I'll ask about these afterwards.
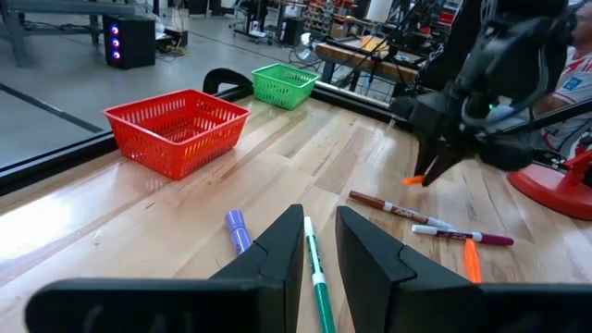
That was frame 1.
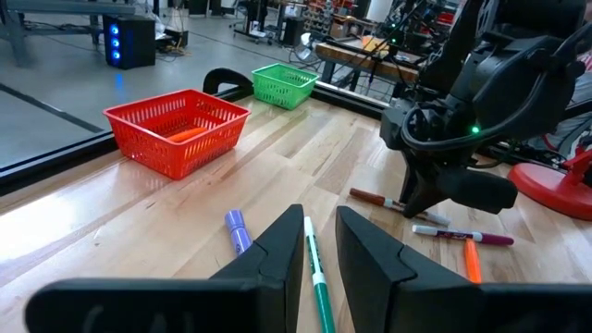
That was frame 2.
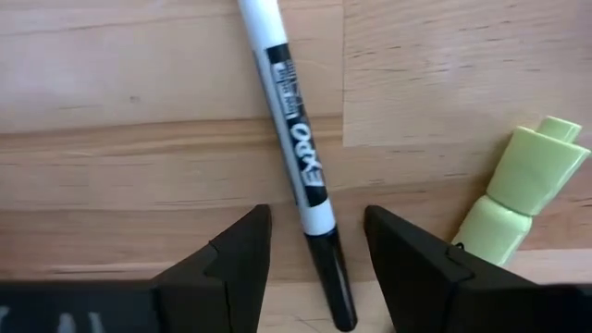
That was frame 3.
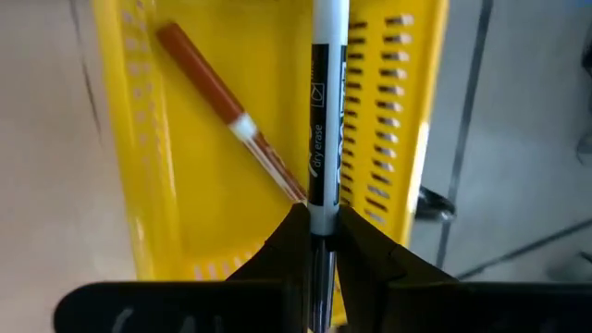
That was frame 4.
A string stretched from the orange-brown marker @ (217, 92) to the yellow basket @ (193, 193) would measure 51 millimeters.
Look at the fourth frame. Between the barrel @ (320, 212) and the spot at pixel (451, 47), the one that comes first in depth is the barrel @ (320, 212).
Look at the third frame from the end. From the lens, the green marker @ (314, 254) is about 284 millimeters away.
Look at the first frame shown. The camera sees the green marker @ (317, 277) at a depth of 262 millimeters.
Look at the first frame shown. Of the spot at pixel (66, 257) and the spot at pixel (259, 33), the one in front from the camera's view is the spot at pixel (66, 257).
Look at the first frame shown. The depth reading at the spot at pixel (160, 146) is 324 millimeters.
